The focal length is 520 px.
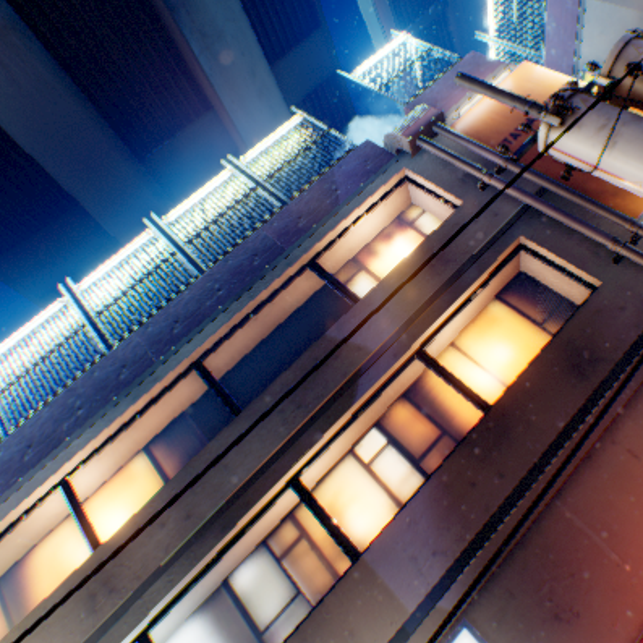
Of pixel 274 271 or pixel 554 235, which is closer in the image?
pixel 554 235

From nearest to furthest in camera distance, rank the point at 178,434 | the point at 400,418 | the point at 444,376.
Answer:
the point at 444,376 < the point at 400,418 < the point at 178,434

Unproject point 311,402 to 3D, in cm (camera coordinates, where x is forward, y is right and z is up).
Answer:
(864, -10, -127)

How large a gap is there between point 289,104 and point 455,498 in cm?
2223

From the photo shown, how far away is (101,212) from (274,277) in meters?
13.9

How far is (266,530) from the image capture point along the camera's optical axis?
892cm

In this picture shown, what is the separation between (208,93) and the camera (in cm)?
2190

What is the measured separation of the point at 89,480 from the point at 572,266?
9.28 metres

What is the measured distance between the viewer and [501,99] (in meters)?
7.28

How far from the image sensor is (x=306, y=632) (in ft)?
23.4

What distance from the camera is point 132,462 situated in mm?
10426

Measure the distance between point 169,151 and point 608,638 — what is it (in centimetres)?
2226

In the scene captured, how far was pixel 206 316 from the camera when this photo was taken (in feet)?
33.6

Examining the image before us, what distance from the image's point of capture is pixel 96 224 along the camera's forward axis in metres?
22.9

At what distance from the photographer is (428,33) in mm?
26321

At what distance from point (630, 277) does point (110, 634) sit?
926 centimetres

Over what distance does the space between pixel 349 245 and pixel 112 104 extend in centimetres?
1463

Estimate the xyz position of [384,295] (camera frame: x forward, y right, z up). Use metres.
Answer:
(9.17, 1.16, 0.49)

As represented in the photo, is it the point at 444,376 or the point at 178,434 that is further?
the point at 178,434

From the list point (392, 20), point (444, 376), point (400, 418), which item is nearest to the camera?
point (444, 376)

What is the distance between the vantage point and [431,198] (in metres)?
10.5

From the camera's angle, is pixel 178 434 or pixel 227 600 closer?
pixel 227 600

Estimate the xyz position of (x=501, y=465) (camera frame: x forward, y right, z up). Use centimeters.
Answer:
(723, 255, -201)
